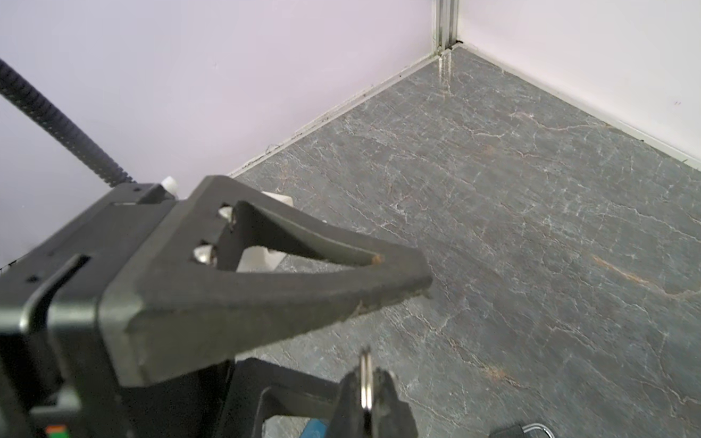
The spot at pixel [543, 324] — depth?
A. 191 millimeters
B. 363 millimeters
B
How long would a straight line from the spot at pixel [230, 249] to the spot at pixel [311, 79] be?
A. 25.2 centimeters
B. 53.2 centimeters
B
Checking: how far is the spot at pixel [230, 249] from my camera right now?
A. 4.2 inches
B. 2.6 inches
A
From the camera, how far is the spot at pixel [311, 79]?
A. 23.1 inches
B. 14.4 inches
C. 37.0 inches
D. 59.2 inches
A
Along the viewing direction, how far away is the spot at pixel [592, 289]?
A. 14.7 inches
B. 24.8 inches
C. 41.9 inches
A
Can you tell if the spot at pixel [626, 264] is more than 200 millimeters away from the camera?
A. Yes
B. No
A
